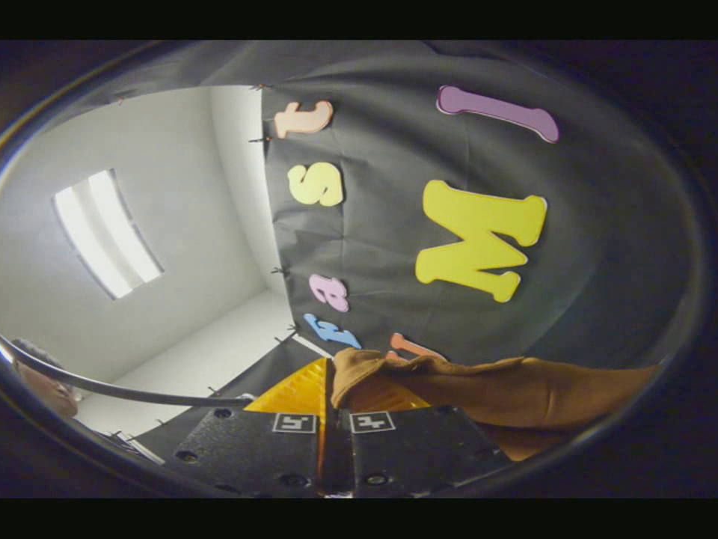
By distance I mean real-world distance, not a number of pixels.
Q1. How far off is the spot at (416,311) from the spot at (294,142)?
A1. Approx. 71.7 centimeters.

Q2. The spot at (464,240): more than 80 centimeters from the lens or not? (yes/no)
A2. No.

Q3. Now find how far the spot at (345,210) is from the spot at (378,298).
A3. Approx. 34.6 centimeters.

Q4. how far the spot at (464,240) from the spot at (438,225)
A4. Approx. 7.3 centimeters.

